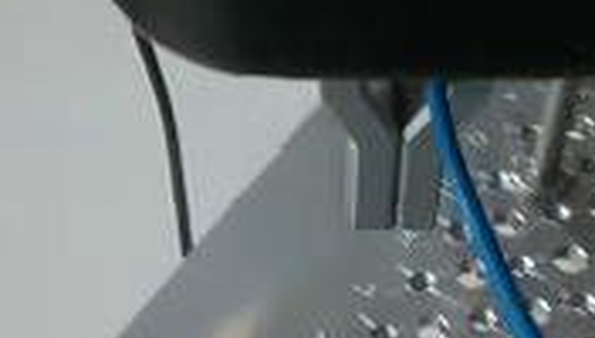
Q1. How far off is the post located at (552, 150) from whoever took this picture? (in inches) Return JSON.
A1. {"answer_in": 11}

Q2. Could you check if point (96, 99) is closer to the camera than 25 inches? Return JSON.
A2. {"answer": false}

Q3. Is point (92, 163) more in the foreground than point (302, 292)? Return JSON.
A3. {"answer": false}

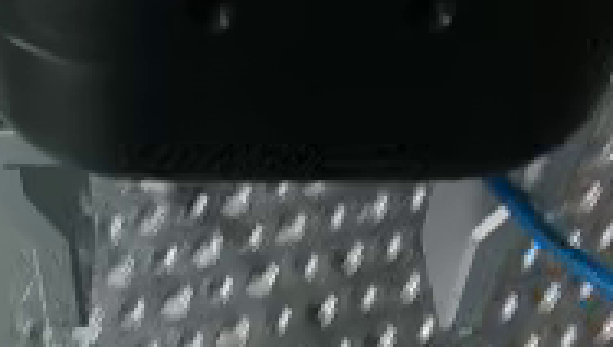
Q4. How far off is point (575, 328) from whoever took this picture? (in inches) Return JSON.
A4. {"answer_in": 13}

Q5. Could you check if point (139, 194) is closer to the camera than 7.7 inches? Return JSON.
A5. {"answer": false}

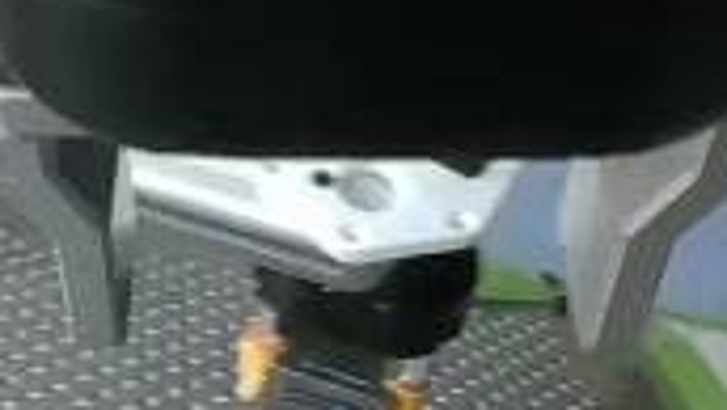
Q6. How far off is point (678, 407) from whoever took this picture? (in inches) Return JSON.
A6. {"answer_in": 26}

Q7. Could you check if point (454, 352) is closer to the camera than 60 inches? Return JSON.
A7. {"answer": true}

